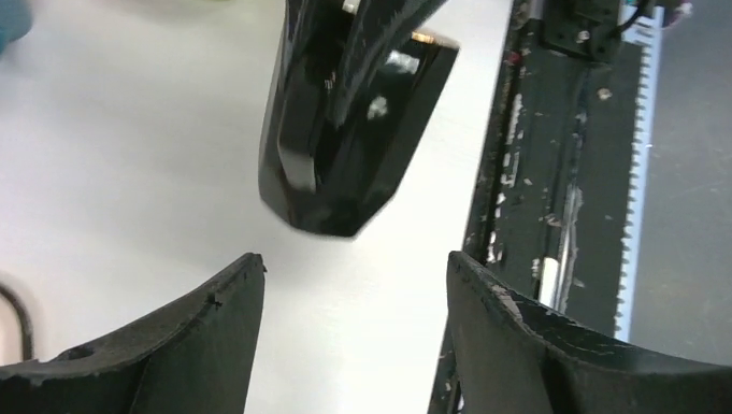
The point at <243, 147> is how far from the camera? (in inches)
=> 13.9 in
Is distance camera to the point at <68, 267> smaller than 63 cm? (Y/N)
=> Y
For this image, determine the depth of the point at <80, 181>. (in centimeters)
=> 32.7 cm
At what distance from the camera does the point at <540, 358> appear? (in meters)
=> 0.073 m
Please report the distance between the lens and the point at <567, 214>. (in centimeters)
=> 38.1 cm
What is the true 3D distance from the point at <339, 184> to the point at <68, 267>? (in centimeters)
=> 22.4 cm
